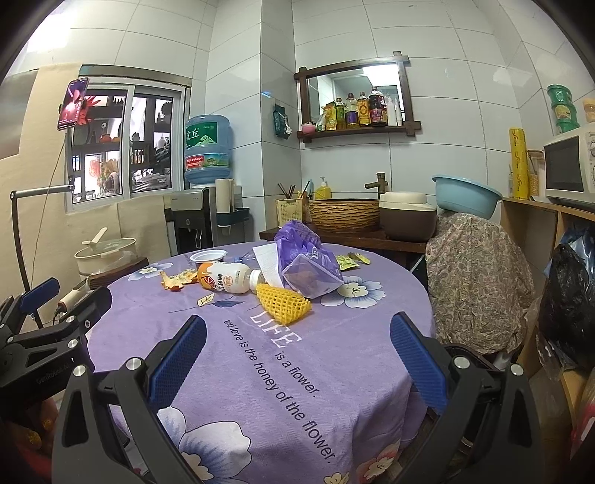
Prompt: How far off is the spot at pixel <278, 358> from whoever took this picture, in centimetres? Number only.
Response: 25.8

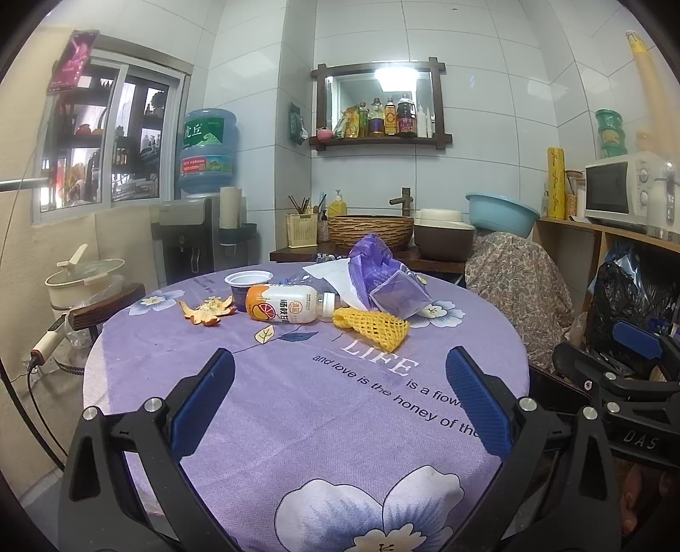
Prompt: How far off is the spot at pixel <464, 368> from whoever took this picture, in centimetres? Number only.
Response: 9.3

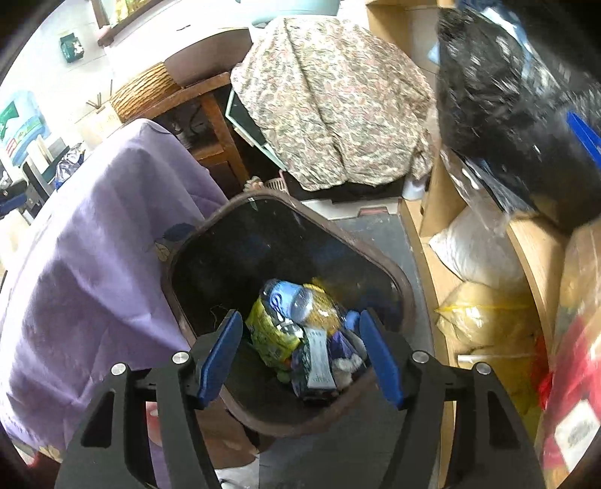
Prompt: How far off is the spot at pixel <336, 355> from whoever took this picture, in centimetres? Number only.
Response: 36.7

